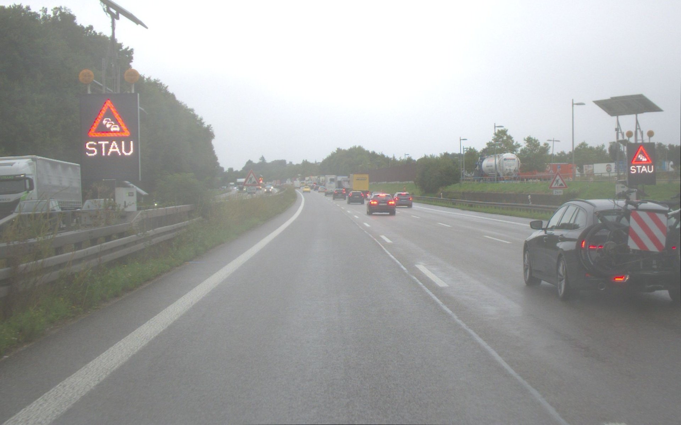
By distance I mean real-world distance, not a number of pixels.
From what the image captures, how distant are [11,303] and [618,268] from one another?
7.35m

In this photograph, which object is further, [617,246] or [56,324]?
[617,246]

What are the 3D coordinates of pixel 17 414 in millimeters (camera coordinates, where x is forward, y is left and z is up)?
(8451, 2229, -1426)

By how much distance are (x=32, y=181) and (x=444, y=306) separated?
57529 mm

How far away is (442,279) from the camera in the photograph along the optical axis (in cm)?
2187

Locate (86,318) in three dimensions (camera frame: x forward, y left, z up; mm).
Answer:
(14910, 3085, -1353)

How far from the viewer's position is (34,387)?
32.1 ft

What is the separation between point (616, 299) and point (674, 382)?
17.5ft

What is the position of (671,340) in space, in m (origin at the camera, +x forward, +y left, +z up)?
(12.68, -3.47, -1.38)

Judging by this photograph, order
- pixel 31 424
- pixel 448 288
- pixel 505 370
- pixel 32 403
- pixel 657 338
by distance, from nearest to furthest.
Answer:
pixel 31 424 → pixel 32 403 → pixel 505 370 → pixel 657 338 → pixel 448 288

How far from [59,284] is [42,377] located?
4486mm

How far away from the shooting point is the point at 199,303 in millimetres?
17109

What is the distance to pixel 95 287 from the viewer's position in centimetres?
1591

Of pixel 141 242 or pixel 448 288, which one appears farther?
pixel 141 242

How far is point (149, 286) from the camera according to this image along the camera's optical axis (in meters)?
19.5

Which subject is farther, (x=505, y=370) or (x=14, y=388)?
(x=505, y=370)

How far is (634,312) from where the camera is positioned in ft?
49.2

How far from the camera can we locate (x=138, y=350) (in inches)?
474

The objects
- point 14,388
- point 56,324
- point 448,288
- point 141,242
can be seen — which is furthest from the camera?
point 141,242

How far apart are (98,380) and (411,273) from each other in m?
14.0

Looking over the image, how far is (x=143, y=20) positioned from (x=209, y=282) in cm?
1028

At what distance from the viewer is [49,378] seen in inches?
400

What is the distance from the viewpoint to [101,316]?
15.3m
